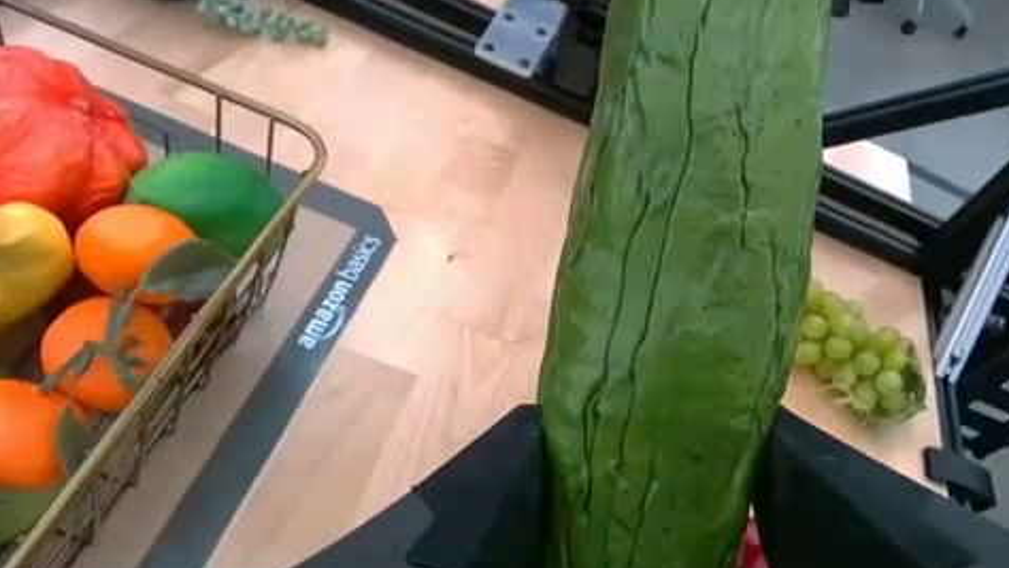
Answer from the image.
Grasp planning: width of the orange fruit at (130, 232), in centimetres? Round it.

Best guess: 4 cm.

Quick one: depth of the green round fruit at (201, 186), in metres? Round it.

I'd estimate 0.29 m.

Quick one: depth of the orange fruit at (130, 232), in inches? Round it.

I'd say 10 in.

